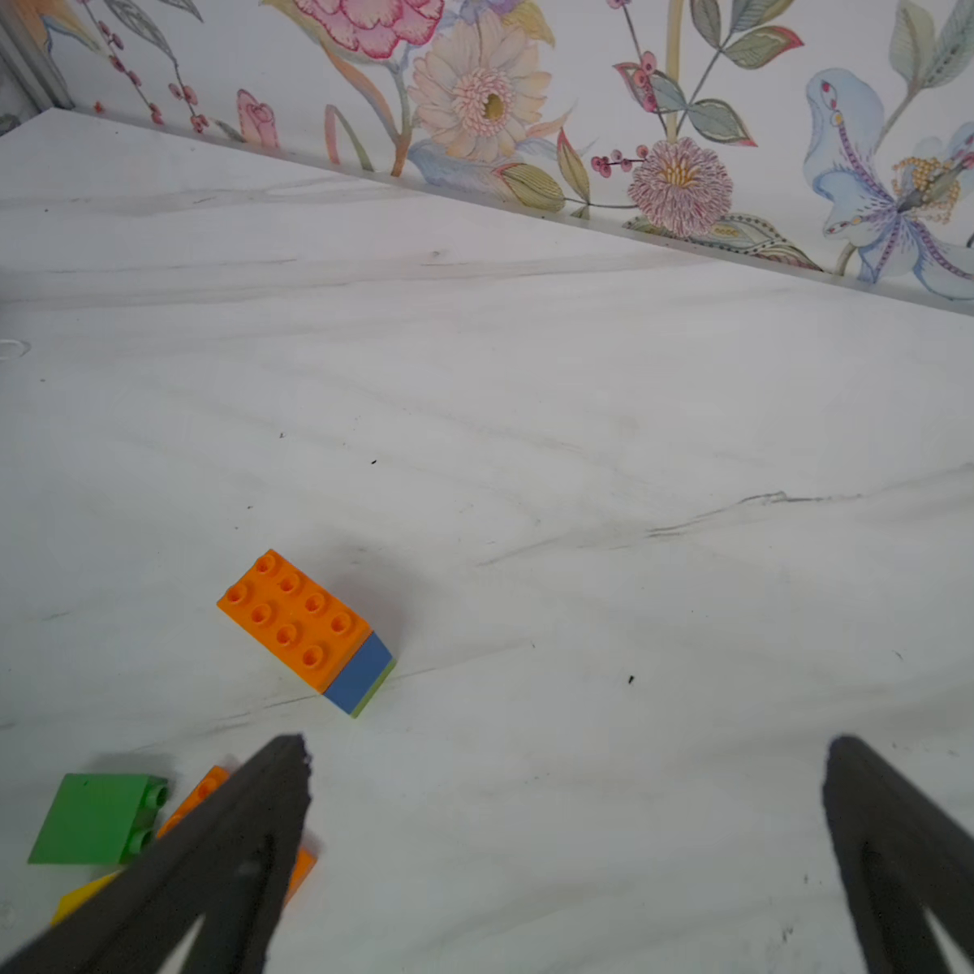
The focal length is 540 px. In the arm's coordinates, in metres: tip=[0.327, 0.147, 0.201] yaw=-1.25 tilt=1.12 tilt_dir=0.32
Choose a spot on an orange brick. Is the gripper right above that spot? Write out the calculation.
Orange brick: at (277, 603)
Where the gripper would land: (565, 860)
Offset right in the image ≈ -0.131 m
Offset up in the image ≈ 0.085 m
Image right, in the arm's axes = (cos(yaw), sin(yaw)) = (cos(-1.25), sin(-1.25)) = (0.315, -0.949)
Image up, in the arm's axes = (-sin(yaw), cos(yaw)) = (0.949, 0.315)
Move = offset right × image right + offset up × image up = -0.131 × (0.315, -0.949) + 0.085 × (0.949, 0.315) = (0.039, 0.151) m
Target = tip + move = (0.327, 0.147) + (0.039, 0.151) = (0.366, 0.298) m
Length of the move = √(0.039² + 0.151²) = 0.156 m
Lined up (within 0.02 m)? 0.156 ≥ 0.02, so no
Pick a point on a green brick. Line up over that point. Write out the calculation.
Green brick: at (98, 829)
Where the gripper would land: (565, 860)
Offset right in the image ≈ -0.201 m
Offset up in the image ≈ 0.006 m
Image right, in the arm's axes = (cos(yaw), sin(yaw)) = (cos(-1.25), sin(-1.25)) = (0.315, -0.949)
Image up, in the arm's axes = (-sin(yaw), cos(yaw)) = (0.949, 0.315)
Move = offset right × image right + offset up × image up = -0.201 × (0.315, -0.949) + 0.006 × (0.949, 0.315) = (-0.058, 0.193) m
Target = tip + move = (0.327, 0.147) + (-0.058, 0.193) = (0.269, 0.340) m
Length of the move = √((-0.058)² + 0.193²) = 0.202 m
Lined up already (within 0.02 m)? 0.202 ≥ 0.02, so no
